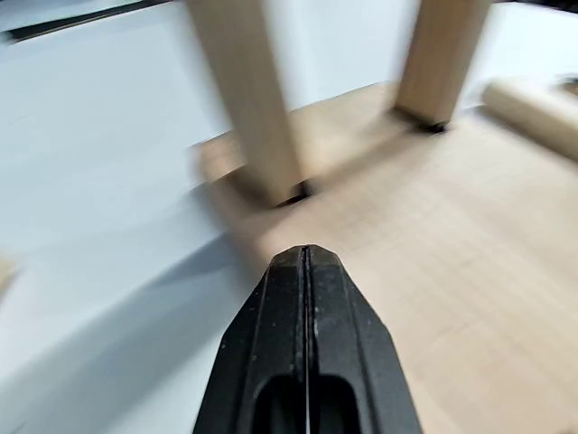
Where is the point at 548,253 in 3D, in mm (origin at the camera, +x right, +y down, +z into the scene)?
(100, 7, 110)

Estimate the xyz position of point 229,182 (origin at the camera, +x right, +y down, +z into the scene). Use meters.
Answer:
(-0.037, -0.028, 0.146)

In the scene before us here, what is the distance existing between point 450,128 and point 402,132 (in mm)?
31

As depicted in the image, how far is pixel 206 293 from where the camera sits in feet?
0.372

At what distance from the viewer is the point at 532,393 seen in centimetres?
8.0

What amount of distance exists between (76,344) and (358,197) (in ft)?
0.414

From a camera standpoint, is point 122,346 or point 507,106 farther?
point 507,106

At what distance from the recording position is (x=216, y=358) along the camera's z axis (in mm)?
58

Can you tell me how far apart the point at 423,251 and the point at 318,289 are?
2.46 inches

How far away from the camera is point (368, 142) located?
0.514 feet

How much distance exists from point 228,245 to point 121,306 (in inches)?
1.87

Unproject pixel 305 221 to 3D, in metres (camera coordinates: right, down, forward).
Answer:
(0.003, -0.006, 0.121)

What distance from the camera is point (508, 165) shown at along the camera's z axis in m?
0.146

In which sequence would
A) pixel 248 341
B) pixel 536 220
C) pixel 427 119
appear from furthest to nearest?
pixel 427 119 → pixel 536 220 → pixel 248 341

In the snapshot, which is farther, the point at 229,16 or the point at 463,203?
the point at 463,203

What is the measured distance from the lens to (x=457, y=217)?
12.1 centimetres

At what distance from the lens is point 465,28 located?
14.3 centimetres

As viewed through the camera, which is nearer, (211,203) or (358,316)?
(358,316)

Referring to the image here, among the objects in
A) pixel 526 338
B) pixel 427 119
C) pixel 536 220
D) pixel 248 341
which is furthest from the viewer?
pixel 427 119

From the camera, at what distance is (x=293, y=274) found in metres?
0.073

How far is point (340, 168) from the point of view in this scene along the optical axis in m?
0.142

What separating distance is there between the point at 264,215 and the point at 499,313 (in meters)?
0.096

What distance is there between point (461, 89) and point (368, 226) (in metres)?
0.107
